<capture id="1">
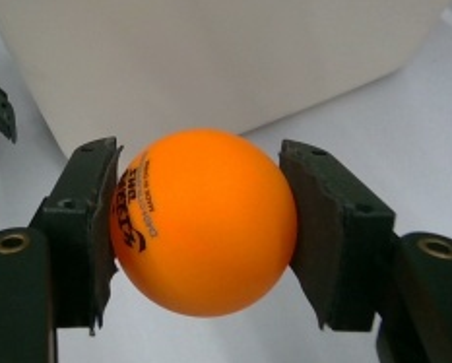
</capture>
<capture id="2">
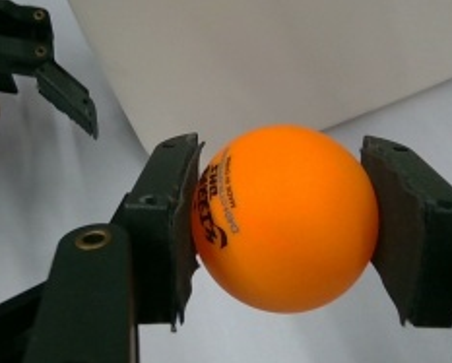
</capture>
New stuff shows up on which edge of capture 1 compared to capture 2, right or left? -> right
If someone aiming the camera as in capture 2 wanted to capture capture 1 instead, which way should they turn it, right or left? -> right
